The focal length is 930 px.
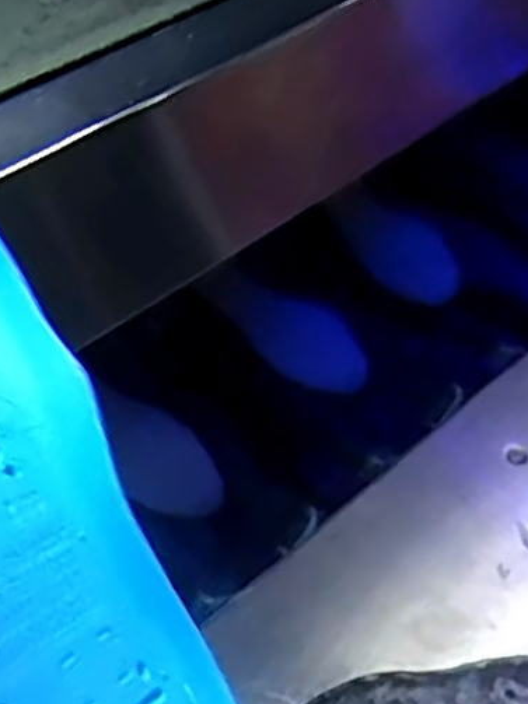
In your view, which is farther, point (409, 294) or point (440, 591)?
point (409, 294)

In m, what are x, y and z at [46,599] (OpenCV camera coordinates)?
(-0.053, 0.061, 0.225)

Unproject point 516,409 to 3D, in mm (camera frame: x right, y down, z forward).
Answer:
(219, 50, 839)

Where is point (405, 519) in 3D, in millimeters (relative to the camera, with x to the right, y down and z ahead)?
(108, 129, 732)

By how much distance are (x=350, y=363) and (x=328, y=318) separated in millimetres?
49

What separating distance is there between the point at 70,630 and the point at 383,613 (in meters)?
0.474

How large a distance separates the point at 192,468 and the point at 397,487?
0.168 m

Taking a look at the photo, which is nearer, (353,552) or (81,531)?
(81,531)

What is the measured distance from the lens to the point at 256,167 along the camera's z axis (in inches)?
56.39

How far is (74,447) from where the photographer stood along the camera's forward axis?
239 mm

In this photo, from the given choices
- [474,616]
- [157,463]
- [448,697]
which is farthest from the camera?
[157,463]

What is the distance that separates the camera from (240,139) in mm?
1405

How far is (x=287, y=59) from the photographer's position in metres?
1.230

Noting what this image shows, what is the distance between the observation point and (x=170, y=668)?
244 millimetres

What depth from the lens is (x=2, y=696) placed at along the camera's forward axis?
203mm

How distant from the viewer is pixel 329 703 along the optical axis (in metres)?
0.592

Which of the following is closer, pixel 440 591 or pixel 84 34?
pixel 84 34

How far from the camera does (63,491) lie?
238 millimetres

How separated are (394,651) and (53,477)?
46.2 cm

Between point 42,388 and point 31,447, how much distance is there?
0.015 metres

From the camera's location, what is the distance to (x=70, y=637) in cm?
22.7

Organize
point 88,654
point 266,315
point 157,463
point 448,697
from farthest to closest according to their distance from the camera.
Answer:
1. point 266,315
2. point 157,463
3. point 448,697
4. point 88,654

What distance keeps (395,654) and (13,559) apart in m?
0.472
